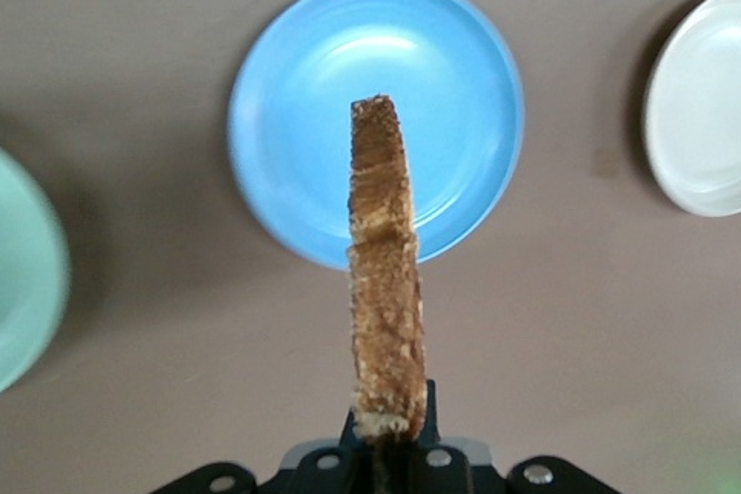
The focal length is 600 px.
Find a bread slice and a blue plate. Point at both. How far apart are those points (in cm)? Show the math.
Bread slice: pixel (388, 328), depth ≈ 12.5 cm
Blue plate: pixel (402, 37), depth ≈ 40.0 cm
Offset across the image ≈ 13.2 cm
Depth offset = 40.0 - 12.5 = 27.5 cm
Distance = √(offset across the image² + depth offset²) = √(13.2² + 27.5²) = 30.5 cm
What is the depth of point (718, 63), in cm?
50.8
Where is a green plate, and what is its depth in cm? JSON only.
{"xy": [2, 240], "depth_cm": 34.3}
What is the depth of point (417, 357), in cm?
12.7
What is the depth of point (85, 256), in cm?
37.0
